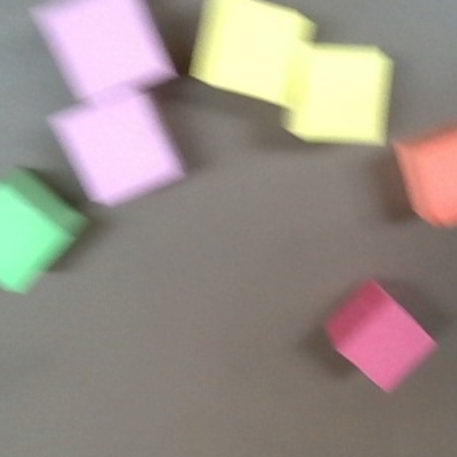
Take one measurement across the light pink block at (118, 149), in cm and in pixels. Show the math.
Actual span ≈ 6.8 cm
Opposite edges: (96, 101), (140, 196)
Apparent span = √((140 − 96)² + (196 − 101)²) = 105 px
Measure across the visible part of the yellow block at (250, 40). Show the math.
Actual span ≈ 6.0 cm
Opposite edges: (235, 91), (263, 1)
Apparent span = √((263 − 235)² + (91 − 1)²) = 94 px
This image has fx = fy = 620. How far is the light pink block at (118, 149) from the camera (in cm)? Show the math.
Distance from the camera = focal length × actual span ÷ apparent span = 620 × 6.8 ÷ 105 = 40.2 cm
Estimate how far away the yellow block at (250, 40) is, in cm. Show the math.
Distance from the camera = focal length × actual span ÷ apparent span = 620 × 6.0 ÷ 94 = 39.6 cm
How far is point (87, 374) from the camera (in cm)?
54.7
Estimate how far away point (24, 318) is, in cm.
52.1
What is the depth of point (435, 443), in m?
0.629
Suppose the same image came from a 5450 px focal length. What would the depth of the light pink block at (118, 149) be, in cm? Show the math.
Distance from the camera = focal length × actual span ÷ apparent span = 5450 × 6.8 ÷ 105 = 353.0 cm
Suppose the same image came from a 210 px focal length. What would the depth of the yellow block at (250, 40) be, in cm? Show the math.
Distance from the camera = focal length × actual span ÷ apparent span = 210 × 6.0 ÷ 94 = 13.4 cm
